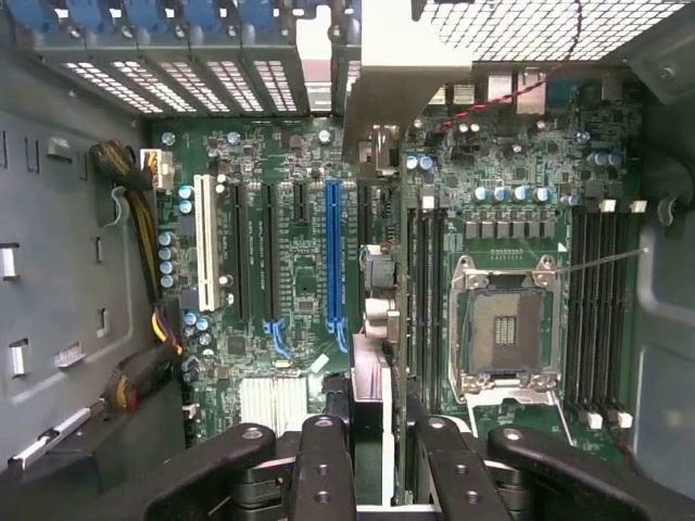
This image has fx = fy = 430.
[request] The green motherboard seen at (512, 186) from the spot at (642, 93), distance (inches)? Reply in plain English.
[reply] Straight-line distance, the green motherboard seen at (512, 186) to the spot at (642, 93): 4.1 in.
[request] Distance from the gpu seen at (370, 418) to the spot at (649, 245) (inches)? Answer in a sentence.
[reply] Measured point to point, the spot at (649, 245) and the gpu seen at (370, 418) are 10.3 in apart.
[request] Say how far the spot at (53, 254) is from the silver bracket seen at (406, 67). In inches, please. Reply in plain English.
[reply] Straight-line distance, the spot at (53, 254) to the silver bracket seen at (406, 67): 6.9 in.
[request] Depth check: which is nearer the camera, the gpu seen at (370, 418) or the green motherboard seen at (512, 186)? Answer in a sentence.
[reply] From the camera's viewpoint, the closer of the gpu seen at (370, 418) and the green motherboard seen at (512, 186) is the gpu.
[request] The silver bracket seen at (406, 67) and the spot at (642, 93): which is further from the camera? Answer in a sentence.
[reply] Of the silver bracket seen at (406, 67) and the spot at (642, 93), the camera is farther from the spot at (642, 93).
